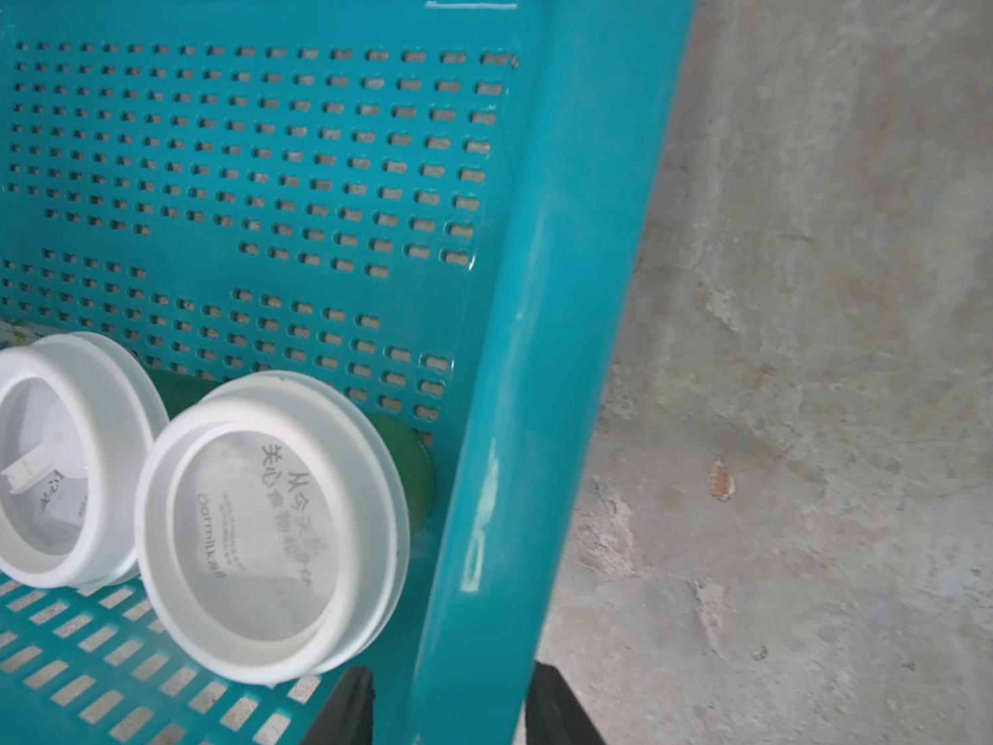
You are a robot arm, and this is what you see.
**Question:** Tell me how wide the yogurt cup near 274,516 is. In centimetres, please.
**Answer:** Approximately 7.9 cm.

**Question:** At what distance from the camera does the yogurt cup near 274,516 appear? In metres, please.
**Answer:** Approximately 0.123 m.

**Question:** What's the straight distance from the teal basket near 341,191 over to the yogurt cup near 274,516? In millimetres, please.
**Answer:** Approximately 133 mm.

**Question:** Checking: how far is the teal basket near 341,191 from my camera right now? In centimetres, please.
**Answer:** Approximately 19.1 cm.

